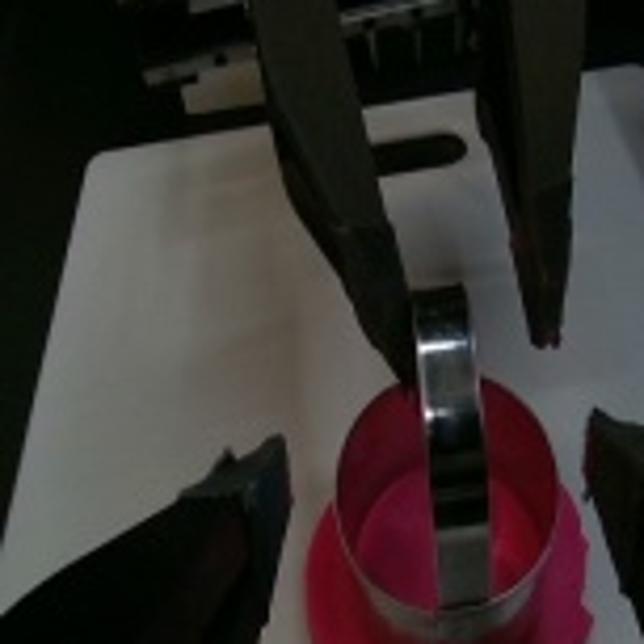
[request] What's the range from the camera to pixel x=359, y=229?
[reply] 0.161 m.
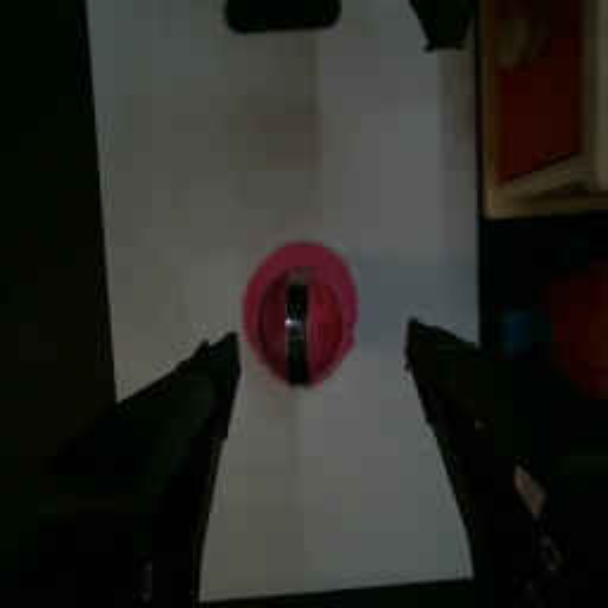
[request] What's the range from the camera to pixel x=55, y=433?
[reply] 0.284 m.
